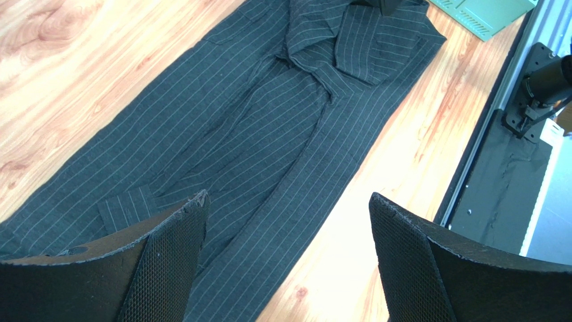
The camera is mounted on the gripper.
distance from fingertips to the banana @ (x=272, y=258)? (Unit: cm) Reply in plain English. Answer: No banana in view, so I can't say.
Give a pixel on any cloth, and its distance along the optical axis in cm. Answer: (x=268, y=120), 37.6 centimetres
